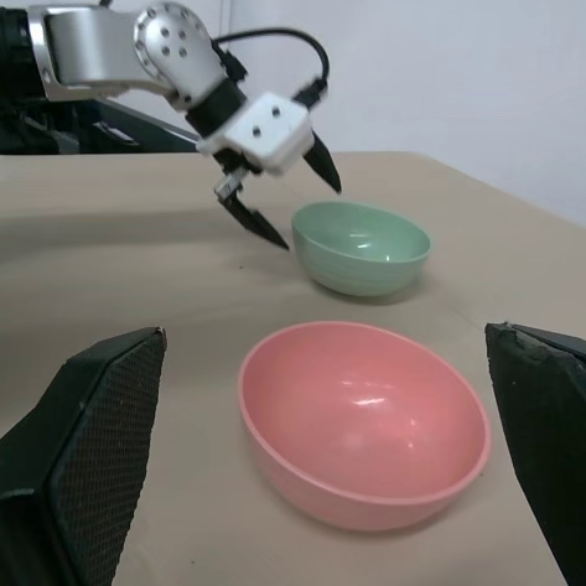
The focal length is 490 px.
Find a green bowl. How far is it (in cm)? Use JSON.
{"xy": [364, 266], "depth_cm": 39.8}
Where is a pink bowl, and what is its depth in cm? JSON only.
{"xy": [369, 431], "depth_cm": 28.7}
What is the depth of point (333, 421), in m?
0.289
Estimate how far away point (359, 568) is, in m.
0.217
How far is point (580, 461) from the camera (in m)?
0.068
